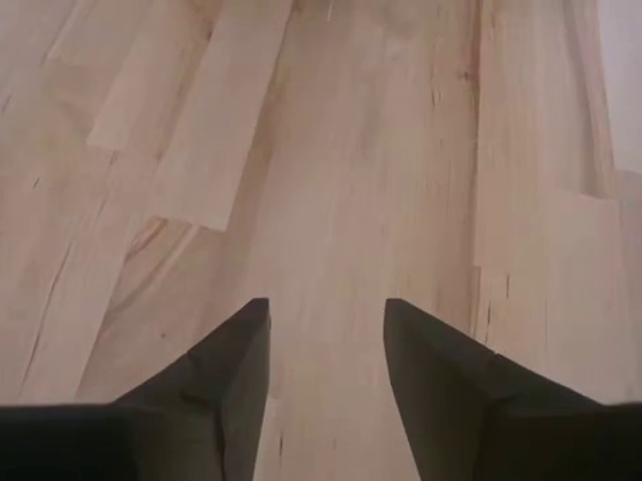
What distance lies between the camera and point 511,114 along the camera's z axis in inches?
11.75

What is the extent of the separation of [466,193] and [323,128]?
0.096 m

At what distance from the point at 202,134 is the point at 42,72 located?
108mm

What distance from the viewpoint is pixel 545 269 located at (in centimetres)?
25.7

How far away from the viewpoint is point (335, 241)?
242 mm

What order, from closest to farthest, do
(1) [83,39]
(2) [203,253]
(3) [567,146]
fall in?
(2) [203,253] → (1) [83,39] → (3) [567,146]

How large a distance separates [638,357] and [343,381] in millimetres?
165

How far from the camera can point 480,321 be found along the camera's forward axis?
23.8cm

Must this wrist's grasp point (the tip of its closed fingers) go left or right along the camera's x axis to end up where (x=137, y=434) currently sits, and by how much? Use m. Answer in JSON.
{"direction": "left", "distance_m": 0.018}

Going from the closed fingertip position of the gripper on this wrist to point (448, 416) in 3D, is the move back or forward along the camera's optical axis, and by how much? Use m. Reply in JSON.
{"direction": "back", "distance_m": 0.035}

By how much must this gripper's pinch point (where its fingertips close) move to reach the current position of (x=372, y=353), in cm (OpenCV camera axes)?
(2.3, 3.8, 11.3)

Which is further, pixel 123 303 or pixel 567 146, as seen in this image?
pixel 567 146

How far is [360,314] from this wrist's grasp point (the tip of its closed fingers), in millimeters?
122

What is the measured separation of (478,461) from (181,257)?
188mm

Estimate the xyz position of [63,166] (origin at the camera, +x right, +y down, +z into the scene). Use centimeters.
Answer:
(-14.5, -4.2, 23.3)

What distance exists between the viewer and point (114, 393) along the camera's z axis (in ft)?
0.638

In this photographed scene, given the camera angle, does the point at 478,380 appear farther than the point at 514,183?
No

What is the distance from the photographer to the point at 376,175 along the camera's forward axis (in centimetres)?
26.3

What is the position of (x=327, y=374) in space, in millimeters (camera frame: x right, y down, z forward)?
(3, 67, 214)

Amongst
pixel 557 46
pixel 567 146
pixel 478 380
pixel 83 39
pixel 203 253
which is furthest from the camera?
pixel 557 46

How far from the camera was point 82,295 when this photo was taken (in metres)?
0.208

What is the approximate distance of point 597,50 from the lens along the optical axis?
1.104 feet

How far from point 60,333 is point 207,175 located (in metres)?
0.112

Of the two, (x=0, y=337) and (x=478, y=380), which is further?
(x=0, y=337)

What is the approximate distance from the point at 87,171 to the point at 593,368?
0.296 m

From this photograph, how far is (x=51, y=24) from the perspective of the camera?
26.8 cm

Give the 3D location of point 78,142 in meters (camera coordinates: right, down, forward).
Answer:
(-0.140, -0.057, 0.240)
